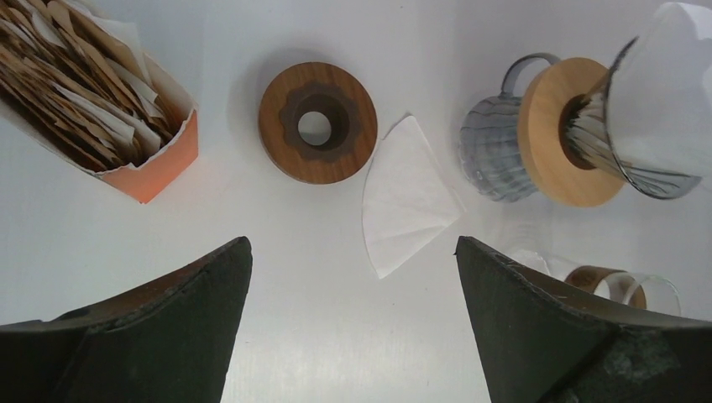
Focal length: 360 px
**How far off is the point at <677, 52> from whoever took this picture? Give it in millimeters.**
197 mm

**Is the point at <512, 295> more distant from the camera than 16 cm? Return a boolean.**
false

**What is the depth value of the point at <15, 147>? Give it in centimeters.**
24.6 cm

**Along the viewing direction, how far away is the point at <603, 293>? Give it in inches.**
11.1 in

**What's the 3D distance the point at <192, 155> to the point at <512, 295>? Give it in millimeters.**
238 mm

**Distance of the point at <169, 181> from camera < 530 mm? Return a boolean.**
true

